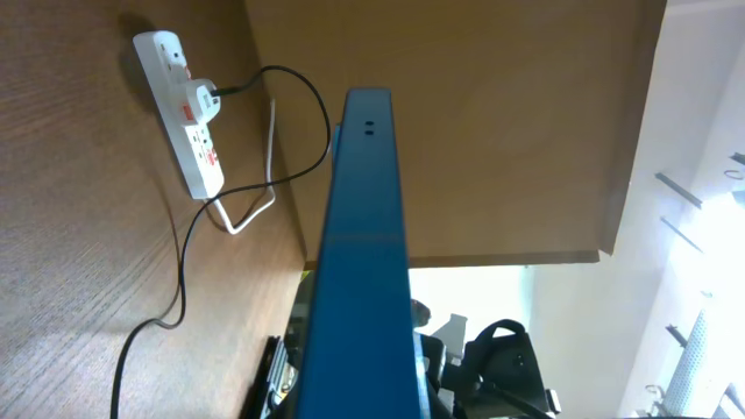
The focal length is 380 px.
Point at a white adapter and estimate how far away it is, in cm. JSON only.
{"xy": [187, 104], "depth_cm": 43.0}
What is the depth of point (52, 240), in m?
0.300
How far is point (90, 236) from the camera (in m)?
0.335
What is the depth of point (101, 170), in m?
0.355
